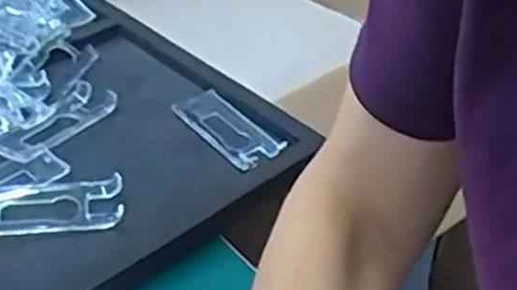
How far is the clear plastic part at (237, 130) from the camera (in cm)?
61.8
